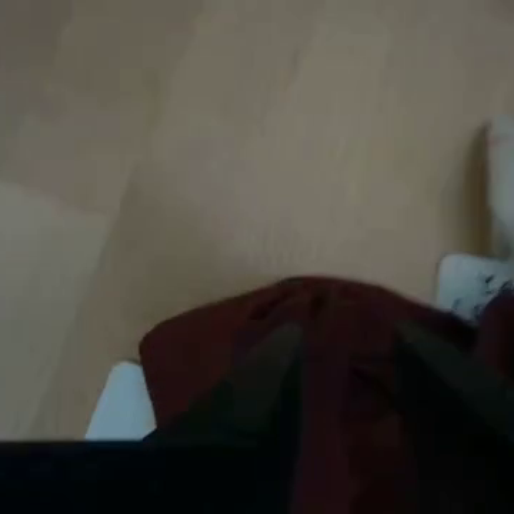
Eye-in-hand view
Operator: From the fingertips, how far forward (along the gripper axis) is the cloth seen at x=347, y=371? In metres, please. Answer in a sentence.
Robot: Along the gripper's pointing direction, the cloth seen at x=347, y=371 lies ahead of the fingertips by 0.053 metres.
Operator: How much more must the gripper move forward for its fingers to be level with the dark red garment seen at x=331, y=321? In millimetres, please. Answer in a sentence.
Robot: Moving straight along its axis, the tool tip reaches the level of the dark red garment seen at x=331, y=321 after 59 millimetres.
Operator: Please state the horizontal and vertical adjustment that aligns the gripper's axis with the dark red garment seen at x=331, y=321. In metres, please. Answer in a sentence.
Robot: The sideways and vertical offset from the gripper's axis to the dark red garment seen at x=331, y=321 is 0.001 metres to the left and 0.025 metres down.
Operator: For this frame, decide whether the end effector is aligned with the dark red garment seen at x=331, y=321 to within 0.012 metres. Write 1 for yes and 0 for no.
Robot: 0
